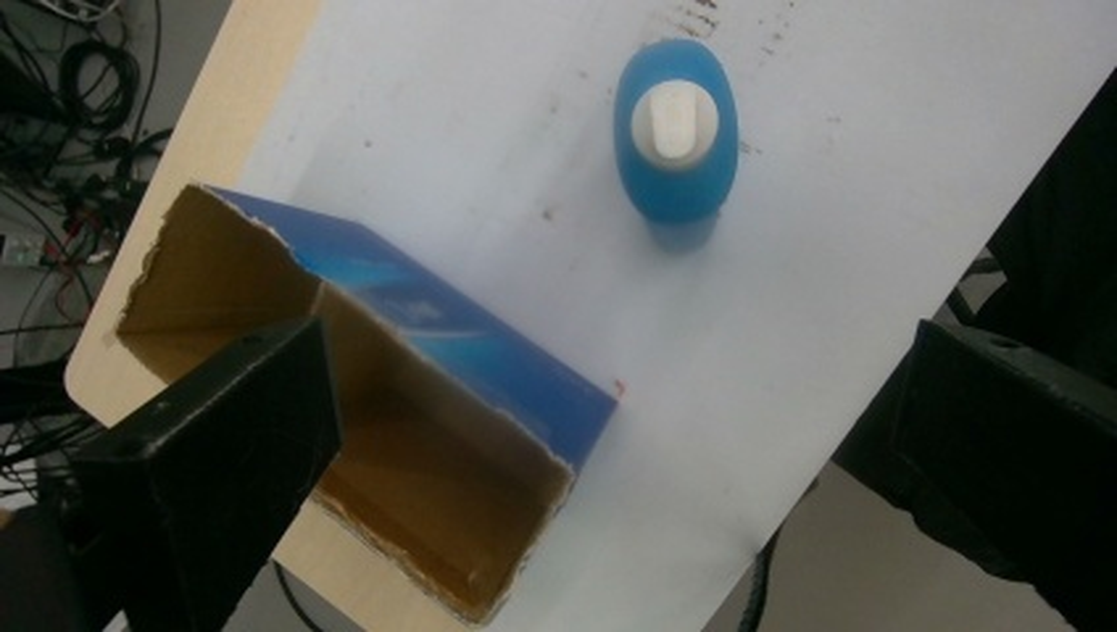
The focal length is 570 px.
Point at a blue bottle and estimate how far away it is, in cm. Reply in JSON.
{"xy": [675, 111], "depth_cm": 21.0}
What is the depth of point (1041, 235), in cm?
46.4
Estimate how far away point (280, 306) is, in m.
0.429
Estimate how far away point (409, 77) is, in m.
0.437
